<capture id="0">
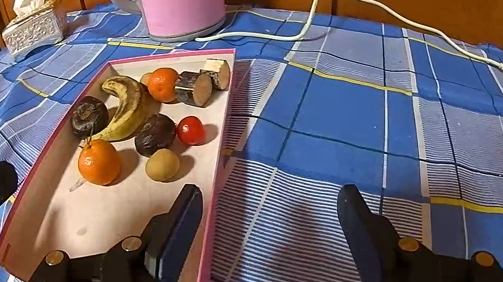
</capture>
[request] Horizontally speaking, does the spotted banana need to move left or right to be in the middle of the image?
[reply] Right.
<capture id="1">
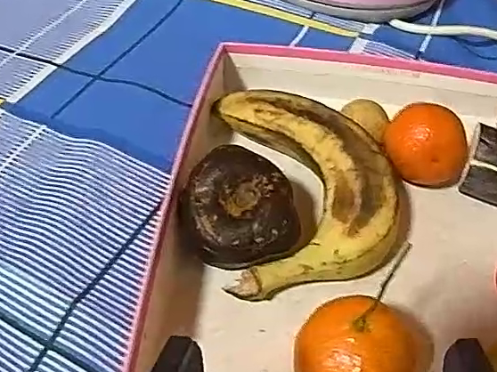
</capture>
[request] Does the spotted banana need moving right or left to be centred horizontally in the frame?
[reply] Left.
